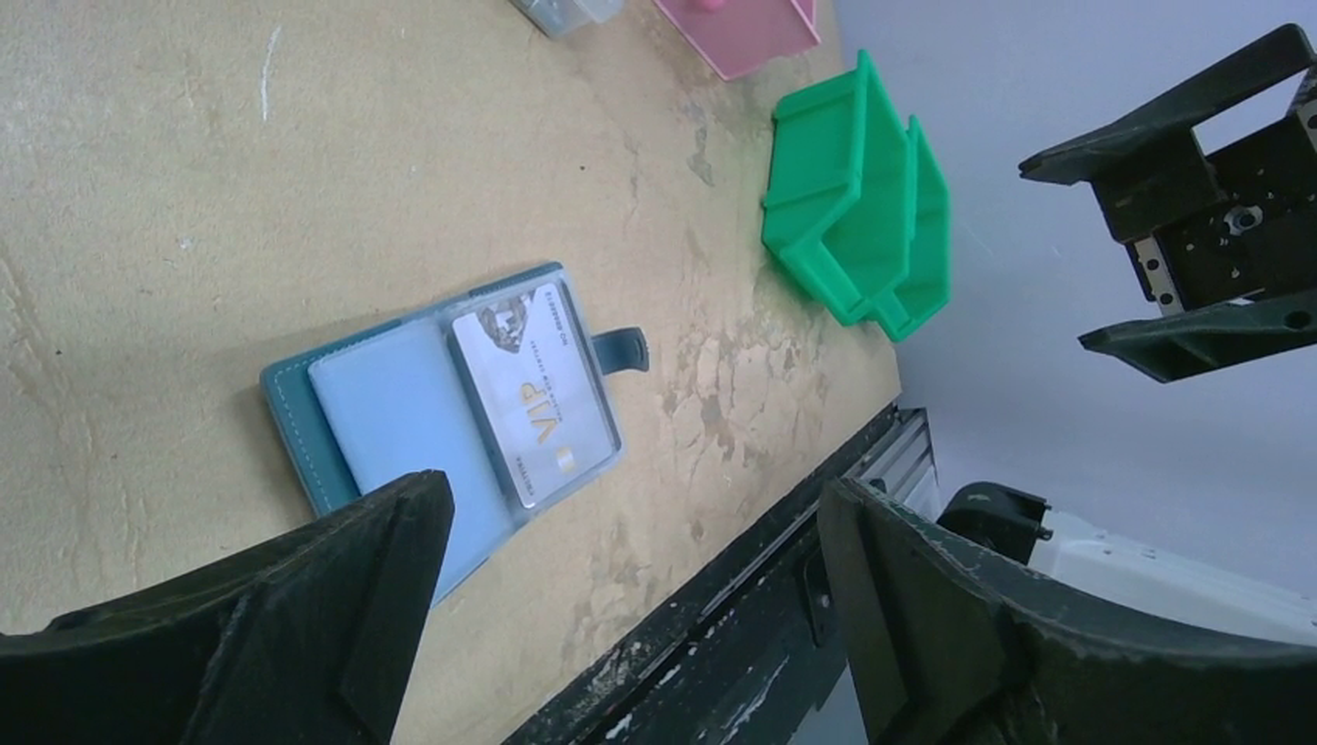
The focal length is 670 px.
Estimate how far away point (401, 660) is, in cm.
12.0
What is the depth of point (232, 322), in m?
0.212
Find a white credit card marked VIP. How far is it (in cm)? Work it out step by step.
Position in the image: (519, 342)
Edge pixels: (502, 300), (571, 480)
Size in pixels = √((571 - 502)² + (480 - 300)²) = 193 px
Actual size ≈ 8.5 cm
Depth = focal length × actual size / size in pixels = 670 × 8.5 / 193 = 29.5 cm
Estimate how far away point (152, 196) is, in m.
0.198
